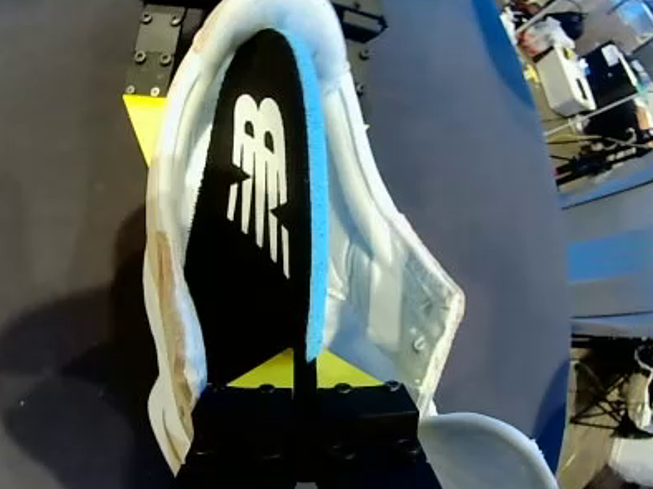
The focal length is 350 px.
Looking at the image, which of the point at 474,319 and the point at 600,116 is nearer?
the point at 474,319

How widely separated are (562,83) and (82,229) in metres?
2.332

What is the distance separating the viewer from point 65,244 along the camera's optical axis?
15.2 cm

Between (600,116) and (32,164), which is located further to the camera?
(600,116)

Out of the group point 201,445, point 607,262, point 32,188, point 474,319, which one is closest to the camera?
point 201,445

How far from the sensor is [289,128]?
0.307ft

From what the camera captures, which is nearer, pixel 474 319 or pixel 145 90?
pixel 145 90

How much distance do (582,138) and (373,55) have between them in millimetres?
2387

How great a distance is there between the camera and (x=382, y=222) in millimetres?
113

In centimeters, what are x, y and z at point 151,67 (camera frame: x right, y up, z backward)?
(-7.5, 7.5, -12.3)

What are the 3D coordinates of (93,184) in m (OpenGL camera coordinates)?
(-0.129, 0.031, -0.161)

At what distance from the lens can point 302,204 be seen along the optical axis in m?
0.097

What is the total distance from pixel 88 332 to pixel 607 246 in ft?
2.318

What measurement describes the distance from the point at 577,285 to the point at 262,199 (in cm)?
67.4

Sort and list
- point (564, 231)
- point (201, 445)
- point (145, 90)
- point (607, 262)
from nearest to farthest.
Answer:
point (201, 445) < point (145, 90) < point (564, 231) < point (607, 262)

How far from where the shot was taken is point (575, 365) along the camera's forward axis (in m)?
1.519

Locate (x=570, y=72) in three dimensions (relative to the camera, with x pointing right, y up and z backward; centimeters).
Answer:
(152.2, 100.3, -156.3)

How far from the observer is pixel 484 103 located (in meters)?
0.292

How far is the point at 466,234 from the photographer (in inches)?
10.07

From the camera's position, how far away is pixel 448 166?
0.846 feet

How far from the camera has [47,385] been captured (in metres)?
0.136

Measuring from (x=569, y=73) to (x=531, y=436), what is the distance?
217.3 cm

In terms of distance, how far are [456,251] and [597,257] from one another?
0.465 meters
